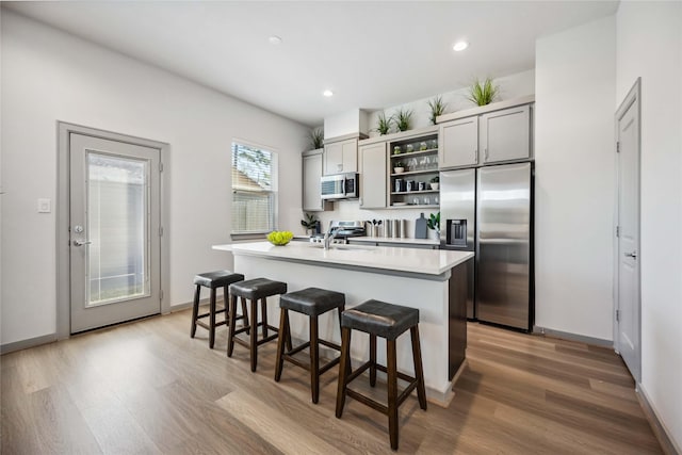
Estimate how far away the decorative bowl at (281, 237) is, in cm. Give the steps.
Edges: (266, 237), (293, 237)
True span ~ 26.6 cm
Span in pixels = 293 - 266 = 27 px
Focal length ~ 290 px
Distance = focal length * true span / span in pixels = 290 * 26.6 / 27 = 285.7 cm
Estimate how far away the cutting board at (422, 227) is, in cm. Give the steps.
Edges: (422, 212), (422, 239)
True span ~ 39.8 cm
Span in pixels = 239 - 212 = 27 px
Distance = focal length * true span / span in pixels = 290 * 39.8 / 27 = 427.5 cm
